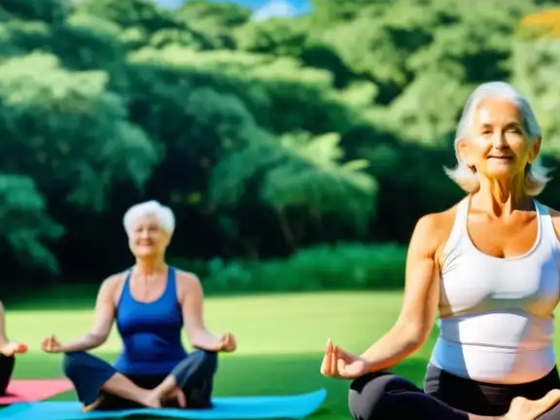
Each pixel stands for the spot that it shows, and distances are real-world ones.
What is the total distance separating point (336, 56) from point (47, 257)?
14299mm

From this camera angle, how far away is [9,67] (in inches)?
681

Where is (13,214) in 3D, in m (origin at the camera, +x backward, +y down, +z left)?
(-16.26, 0.06, 4.08)

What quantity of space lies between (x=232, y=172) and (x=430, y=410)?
17.5 meters

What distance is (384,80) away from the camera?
29.4 metres

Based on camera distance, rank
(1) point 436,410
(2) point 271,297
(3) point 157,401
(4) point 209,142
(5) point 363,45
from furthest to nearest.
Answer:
(5) point 363,45
(4) point 209,142
(2) point 271,297
(3) point 157,401
(1) point 436,410

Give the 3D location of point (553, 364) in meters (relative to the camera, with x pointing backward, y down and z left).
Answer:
(-3.36, 0.50, -0.89)

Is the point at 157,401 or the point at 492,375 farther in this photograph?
the point at 157,401

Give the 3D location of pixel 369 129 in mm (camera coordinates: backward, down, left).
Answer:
(-24550, -1897, -2127)

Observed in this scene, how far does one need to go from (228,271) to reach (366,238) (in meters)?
5.00

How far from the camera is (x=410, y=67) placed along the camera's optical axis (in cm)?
2890

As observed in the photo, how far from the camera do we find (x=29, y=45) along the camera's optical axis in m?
21.5

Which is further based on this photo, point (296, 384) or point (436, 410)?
point (296, 384)

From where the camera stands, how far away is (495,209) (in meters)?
3.33

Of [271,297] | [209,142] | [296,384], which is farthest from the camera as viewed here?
[209,142]

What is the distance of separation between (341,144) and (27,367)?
57.5 ft

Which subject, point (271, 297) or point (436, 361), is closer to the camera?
point (436, 361)

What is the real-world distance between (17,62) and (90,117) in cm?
152

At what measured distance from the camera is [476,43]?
2779 centimetres

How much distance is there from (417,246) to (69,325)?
898 centimetres

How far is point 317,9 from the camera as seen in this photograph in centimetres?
3471

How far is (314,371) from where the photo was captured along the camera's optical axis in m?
7.24

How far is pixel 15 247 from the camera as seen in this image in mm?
16354
